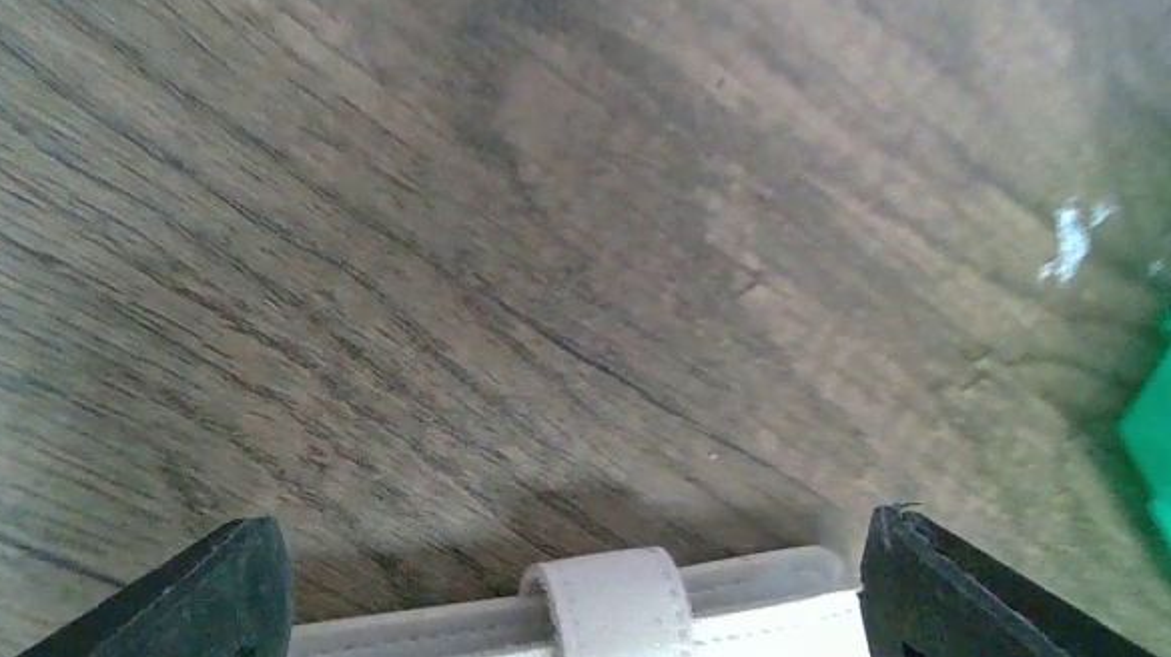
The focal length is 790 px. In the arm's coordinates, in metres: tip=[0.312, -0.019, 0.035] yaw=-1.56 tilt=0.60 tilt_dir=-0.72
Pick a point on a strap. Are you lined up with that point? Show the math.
Strap: at (618, 603)
Where the gripper would land if it went straight down: (498, 503)
Error right in the image ~ 0.013 m
Error up in the image ~ -0.012 m
Image right, in the arm's axes = (cos(yaw), sin(yaw)) = (cos(-1.56), sin(-1.56)) = (0.011, -1.000)
Image up, in the arm's axes = (-sin(yaw), cos(yaw)) = (1.000, 0.011)
Move = error right * image right + error up * image up = 0.013 * (0.011, -1.000) + (-0.012) * (1.000, 0.011) = (-0.012, -0.013) m
Goal = tip + move = (0.312, -0.019) + (-0.012, -0.013) = (0.300, -0.032) m
Distance to move = sqrt((-0.012)**2 + (-0.013)**2) = 0.018 m
Lined up (within 0.02 m)? 0.018 < 0.02, so yes
